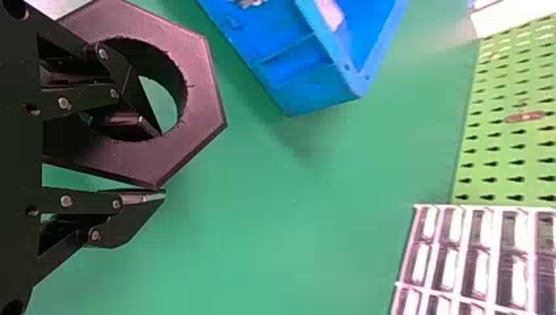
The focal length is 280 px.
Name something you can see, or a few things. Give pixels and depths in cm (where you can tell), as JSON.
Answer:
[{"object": "blue bin", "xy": [315, 92], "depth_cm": 29.3}, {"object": "nut", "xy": [203, 79]}]

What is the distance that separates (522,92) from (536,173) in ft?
0.95

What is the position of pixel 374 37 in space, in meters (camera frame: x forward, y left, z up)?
(0.323, -0.109, 0.141)

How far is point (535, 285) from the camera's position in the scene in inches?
14.63

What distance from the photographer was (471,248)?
446 millimetres

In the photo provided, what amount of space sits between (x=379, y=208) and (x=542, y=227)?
225 mm

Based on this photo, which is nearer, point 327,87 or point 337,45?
point 337,45

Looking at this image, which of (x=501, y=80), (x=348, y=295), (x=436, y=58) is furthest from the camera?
(x=501, y=80)

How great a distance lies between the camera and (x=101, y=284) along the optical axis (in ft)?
0.68

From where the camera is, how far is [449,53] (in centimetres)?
79.1

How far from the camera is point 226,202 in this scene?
0.929ft

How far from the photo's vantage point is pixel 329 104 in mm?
296

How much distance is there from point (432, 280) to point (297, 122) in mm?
342

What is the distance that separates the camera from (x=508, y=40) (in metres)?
0.94

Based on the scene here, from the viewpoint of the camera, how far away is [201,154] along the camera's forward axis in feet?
0.89

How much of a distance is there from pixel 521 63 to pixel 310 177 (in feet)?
2.91

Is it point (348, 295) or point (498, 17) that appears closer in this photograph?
point (348, 295)

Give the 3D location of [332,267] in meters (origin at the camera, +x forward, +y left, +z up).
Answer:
(0.384, -0.072, -0.145)
